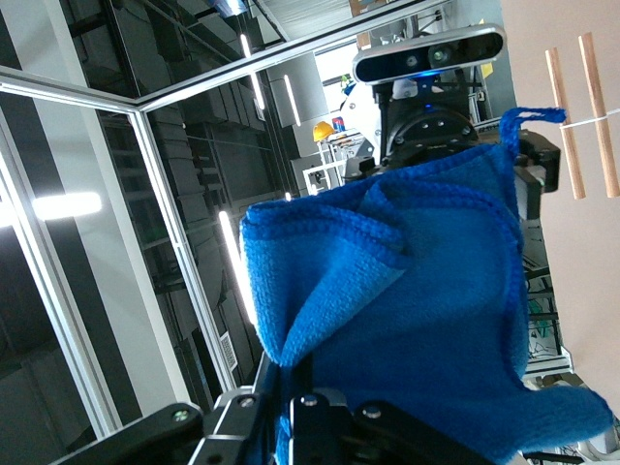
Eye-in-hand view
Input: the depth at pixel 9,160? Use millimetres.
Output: Close to 700 millimetres.
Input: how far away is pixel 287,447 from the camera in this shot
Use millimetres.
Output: Looks like 127 millimetres.
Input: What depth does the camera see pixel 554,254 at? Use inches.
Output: It's roughly 40.9 inches from the lens.
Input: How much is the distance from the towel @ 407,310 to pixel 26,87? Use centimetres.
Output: Close to 100.6 centimetres.
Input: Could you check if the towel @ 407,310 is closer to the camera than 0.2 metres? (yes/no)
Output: Yes
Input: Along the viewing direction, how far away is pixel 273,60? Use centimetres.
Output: The camera is 109.5 centimetres from pixel 273,60.
